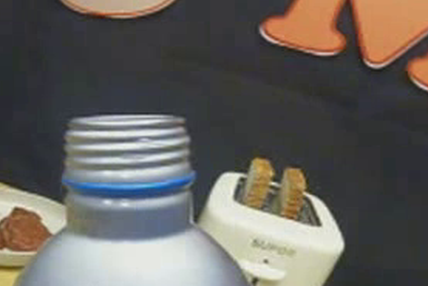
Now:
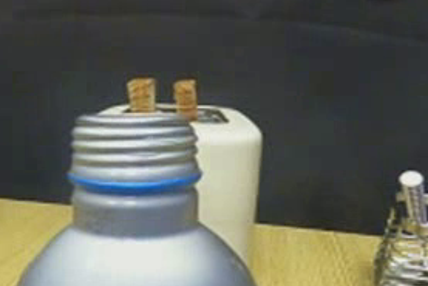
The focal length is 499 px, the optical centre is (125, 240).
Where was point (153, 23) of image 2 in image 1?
[279, 97]
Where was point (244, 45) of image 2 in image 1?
[349, 137]
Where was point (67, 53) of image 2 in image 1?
[191, 98]
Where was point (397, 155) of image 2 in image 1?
out of view
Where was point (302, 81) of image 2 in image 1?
[386, 182]
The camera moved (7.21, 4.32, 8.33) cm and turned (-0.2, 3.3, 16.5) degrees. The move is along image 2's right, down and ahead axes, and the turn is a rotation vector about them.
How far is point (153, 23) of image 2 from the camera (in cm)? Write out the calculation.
Same point in image 1: (279, 97)
Lens distortion: too large to triangulate
Estimated depth ~ 65.9 cm
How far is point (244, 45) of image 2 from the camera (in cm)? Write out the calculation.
Same point in image 1: (349, 137)
Lens distortion: too large to triangulate
Estimated depth ~ 63.5 cm
